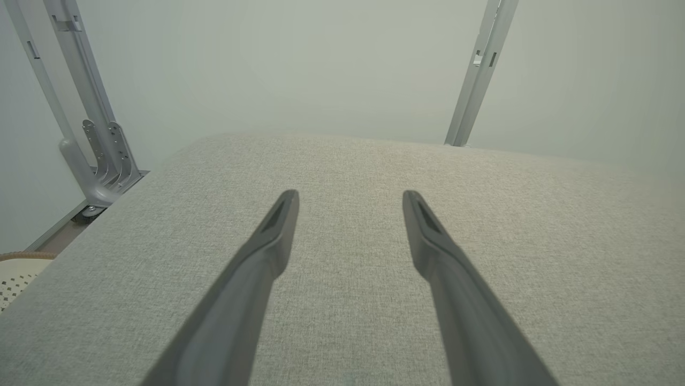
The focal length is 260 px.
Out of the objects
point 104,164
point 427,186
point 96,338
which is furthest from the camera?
point 104,164

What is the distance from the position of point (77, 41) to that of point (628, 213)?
1.128 meters

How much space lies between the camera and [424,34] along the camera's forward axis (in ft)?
2.034

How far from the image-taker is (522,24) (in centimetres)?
61.2

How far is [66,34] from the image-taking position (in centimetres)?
57.5

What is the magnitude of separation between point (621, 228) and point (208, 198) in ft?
1.577

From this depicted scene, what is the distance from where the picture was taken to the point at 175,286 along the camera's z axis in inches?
7.89

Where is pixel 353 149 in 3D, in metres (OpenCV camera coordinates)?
(0.016, -0.052, 0.414)

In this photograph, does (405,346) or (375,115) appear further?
(375,115)

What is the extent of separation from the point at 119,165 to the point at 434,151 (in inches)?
35.77

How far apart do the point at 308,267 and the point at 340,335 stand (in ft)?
0.199

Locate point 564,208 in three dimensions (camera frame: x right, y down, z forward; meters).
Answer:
(0.272, 0.033, 0.313)

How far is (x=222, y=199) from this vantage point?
0.290 m

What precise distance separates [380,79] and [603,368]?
655mm

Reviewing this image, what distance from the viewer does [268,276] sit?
0.249ft

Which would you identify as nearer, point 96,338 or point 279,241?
point 279,241

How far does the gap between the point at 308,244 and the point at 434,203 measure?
154 millimetres

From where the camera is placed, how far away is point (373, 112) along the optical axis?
727 millimetres

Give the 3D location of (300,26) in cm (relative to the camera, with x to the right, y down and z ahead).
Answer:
(-10.3, -36.9, 60.7)

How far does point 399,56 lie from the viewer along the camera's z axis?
25.50 inches

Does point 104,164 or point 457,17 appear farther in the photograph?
point 104,164

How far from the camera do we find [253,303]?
0.219 feet

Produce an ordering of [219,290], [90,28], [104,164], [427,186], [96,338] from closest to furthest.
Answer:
[219,290], [96,338], [427,186], [90,28], [104,164]
